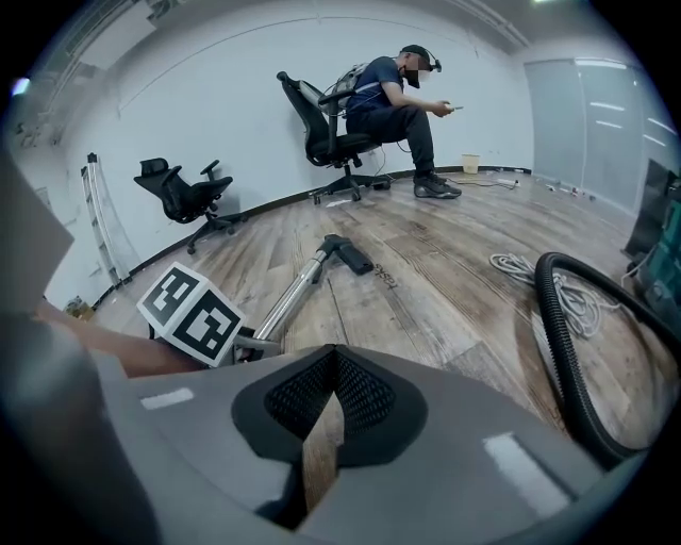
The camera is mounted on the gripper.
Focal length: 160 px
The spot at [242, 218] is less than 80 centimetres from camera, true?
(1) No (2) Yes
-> 1
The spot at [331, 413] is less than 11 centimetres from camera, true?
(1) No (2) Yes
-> 1
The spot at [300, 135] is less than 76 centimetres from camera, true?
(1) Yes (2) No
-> 2
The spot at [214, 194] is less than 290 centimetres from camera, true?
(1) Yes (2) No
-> 1
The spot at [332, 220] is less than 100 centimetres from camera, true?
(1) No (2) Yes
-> 2
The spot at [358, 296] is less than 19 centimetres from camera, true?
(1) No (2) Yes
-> 1
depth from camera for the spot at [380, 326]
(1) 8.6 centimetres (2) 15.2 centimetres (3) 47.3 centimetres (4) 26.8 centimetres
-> 4
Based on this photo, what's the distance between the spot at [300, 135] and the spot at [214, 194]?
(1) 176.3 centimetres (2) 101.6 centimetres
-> 2
